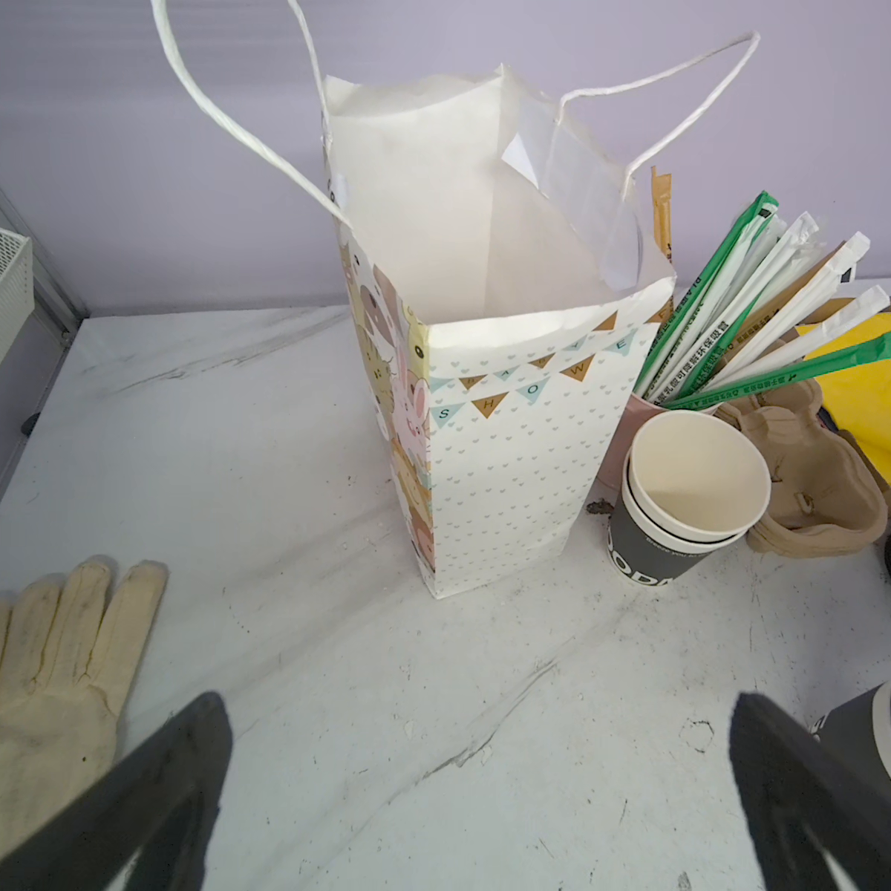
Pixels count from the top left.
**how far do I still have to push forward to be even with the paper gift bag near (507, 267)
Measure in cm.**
35.5 cm

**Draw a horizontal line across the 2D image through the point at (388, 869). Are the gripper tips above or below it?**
Above

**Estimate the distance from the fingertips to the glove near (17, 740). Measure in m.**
0.413 m

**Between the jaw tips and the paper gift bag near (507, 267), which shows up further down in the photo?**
The jaw tips

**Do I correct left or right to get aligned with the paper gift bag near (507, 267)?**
Right

